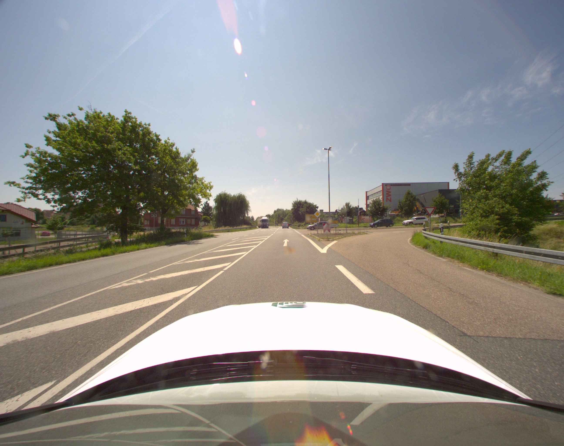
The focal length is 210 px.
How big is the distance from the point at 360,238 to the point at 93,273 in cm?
1718

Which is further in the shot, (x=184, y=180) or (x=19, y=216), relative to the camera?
(x=19, y=216)

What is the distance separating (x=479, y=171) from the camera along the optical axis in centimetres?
2017

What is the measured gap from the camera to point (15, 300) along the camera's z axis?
465 centimetres

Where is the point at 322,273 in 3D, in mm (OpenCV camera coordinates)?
(1095, 1527, 6301)

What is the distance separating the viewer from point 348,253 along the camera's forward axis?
9.89m

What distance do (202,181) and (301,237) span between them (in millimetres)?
15549

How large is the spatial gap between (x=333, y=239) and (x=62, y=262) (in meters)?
15.1

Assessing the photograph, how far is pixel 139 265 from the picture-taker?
8.46m

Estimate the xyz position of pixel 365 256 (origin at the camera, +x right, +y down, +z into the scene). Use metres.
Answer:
(3.46, 1.49, 9.18)

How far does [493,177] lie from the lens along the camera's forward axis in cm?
1768

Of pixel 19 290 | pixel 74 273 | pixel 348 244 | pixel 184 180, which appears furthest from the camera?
pixel 184 180

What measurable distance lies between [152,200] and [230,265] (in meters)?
19.4

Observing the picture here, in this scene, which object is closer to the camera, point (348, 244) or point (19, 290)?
point (19, 290)

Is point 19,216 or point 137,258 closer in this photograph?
point 137,258

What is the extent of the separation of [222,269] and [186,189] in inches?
689

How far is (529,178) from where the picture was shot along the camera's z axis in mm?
17789

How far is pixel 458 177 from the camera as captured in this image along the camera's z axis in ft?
69.0

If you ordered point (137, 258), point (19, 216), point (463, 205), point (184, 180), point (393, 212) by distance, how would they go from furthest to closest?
1. point (393, 212)
2. point (19, 216)
3. point (184, 180)
4. point (463, 205)
5. point (137, 258)

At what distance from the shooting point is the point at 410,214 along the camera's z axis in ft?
173

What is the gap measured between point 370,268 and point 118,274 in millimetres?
8371

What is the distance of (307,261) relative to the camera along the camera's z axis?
331 inches

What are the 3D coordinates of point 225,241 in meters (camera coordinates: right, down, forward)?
(-5.40, 1.73, 18.96)
